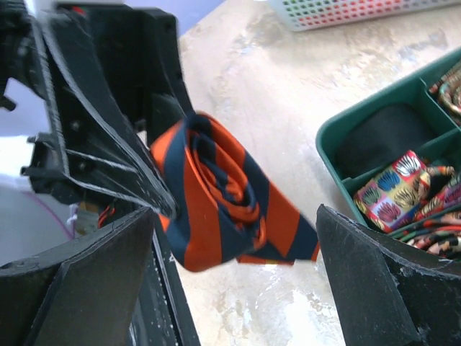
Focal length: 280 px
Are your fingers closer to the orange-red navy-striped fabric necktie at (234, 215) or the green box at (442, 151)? orange-red navy-striped fabric necktie
